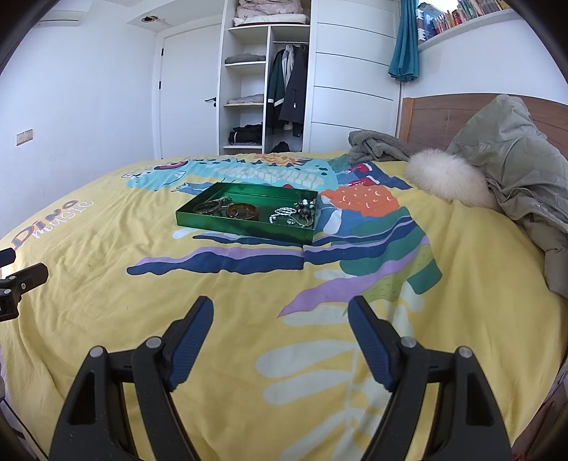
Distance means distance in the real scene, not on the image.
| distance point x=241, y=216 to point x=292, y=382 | 0.376 meters. |
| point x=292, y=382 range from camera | 0.182 meters. |
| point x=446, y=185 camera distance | 0.378 meters. |
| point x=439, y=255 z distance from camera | 0.259 meters. |
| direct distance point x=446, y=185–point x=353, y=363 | 0.429 meters. |
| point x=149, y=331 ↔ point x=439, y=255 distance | 0.412 meters. |
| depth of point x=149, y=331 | 0.220 meters. |
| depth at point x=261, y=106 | 1.802 meters. |
